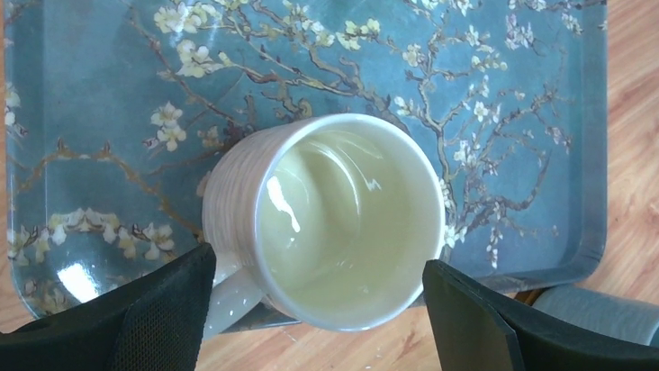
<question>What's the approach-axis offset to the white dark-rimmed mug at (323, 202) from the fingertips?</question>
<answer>Roughly 6.8 centimeters</answer>
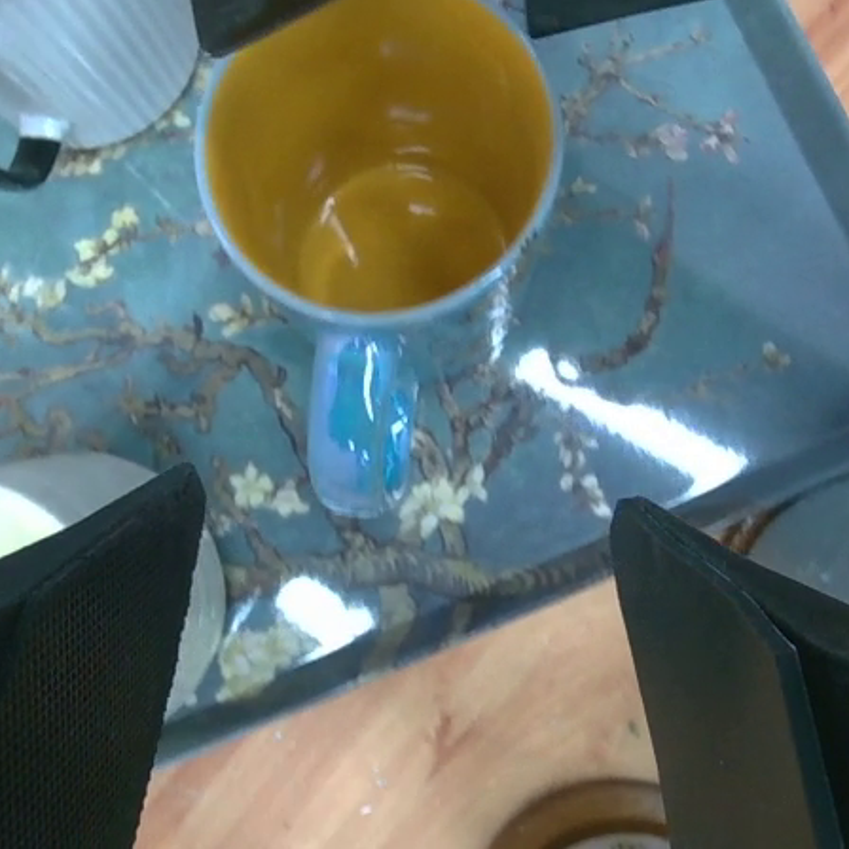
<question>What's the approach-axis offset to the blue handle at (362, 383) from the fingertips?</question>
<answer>Roughly 4.0 centimeters</answer>
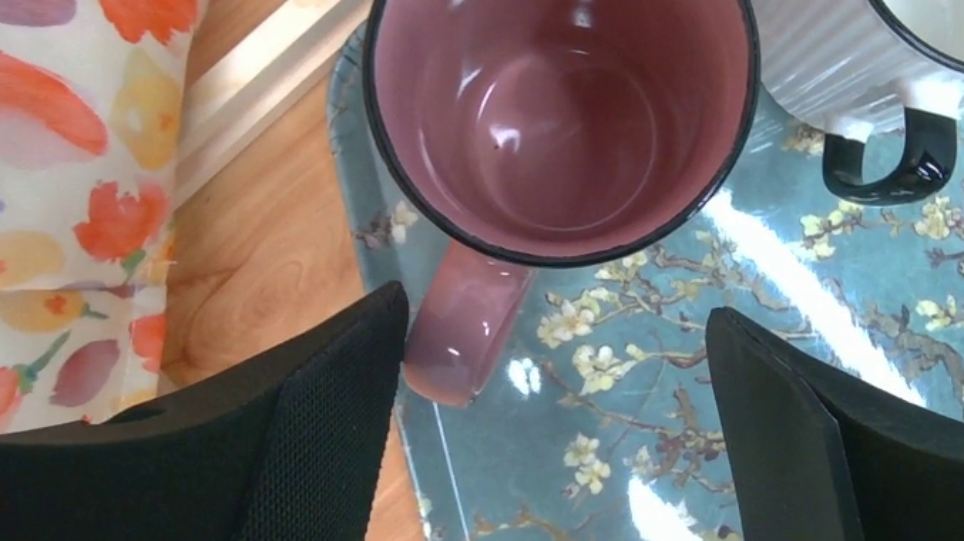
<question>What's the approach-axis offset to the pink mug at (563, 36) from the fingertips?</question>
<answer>Roughly 7.1 centimeters</answer>
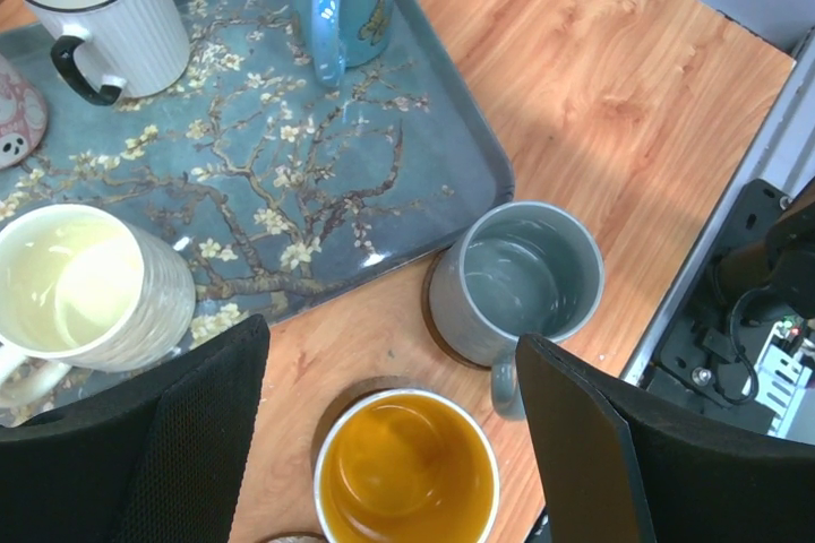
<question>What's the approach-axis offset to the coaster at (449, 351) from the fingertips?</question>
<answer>Roughly 11.3 centimeters</answer>
